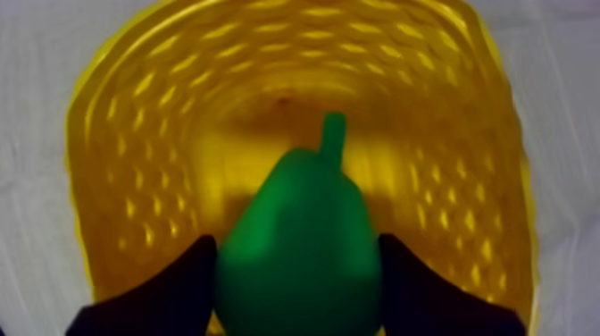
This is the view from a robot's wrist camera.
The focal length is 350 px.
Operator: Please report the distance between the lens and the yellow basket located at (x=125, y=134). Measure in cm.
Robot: approximately 14.7 centimetres
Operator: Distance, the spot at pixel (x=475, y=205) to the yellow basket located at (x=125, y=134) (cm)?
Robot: approximately 17.3 centimetres
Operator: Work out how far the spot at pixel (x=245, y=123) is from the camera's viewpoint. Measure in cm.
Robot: approximately 21.5 centimetres
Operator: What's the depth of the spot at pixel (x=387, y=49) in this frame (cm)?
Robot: approximately 17.9 centimetres
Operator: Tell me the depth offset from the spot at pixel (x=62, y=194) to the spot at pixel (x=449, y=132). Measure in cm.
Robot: approximately -3.9 centimetres
